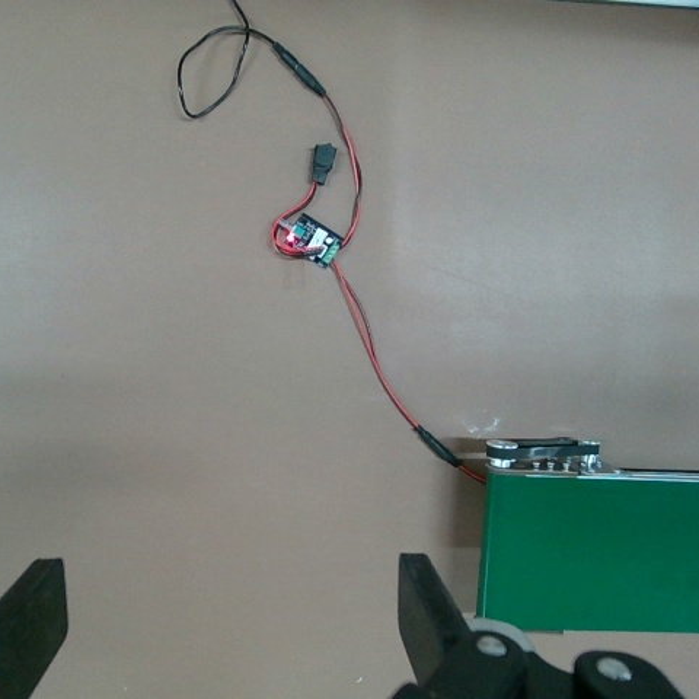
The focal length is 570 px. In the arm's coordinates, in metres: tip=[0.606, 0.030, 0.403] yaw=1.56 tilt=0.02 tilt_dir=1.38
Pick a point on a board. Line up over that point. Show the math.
Board: pixel (310, 241)
Going straight down, the gripper lands at: (253, 380)
Gap right in the picture ≈ 0.059 m
Gap up in the picture ≈ 0.139 m
Picture right, in the arm's axes = (cos(yaw), sin(yaw)) = (cos(1.56), sin(1.56)) = (0.011, 1.000)
Picture up, in the arm's axes = (-sin(yaw), cos(yaw)) = (-1.000, 0.011)
Move = gap right × picture right + gap up × picture up = 0.059 × (0.011, 1.000) + 0.139 × (-1.000, 0.011) = (-0.138, 0.061) m
Goal = tip + move = (0.606, 0.030) + (-0.138, 0.061) = (0.468, 0.091) m
Length of the move = √((-0.138)² + 0.061²) = 0.151 m
Lined up already (within 0.02 m)? 0.151 ≥ 0.02, so no
